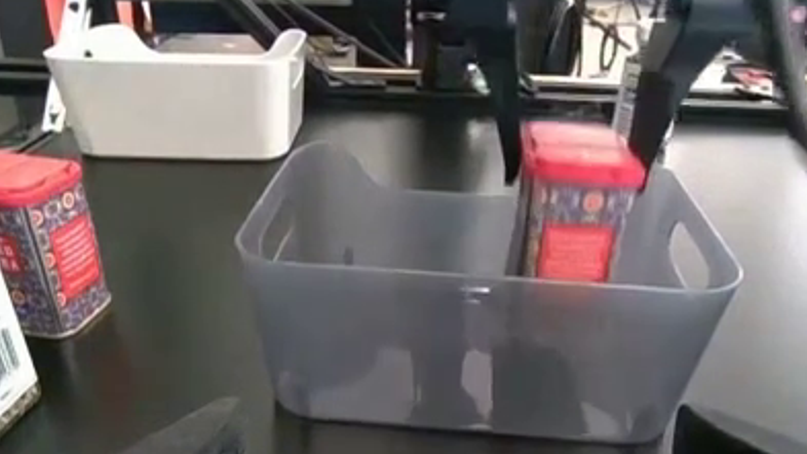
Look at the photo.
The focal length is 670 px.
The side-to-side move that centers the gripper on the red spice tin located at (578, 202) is 6.2 centimetres to the right.
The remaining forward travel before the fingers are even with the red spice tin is 18.5 centimetres.
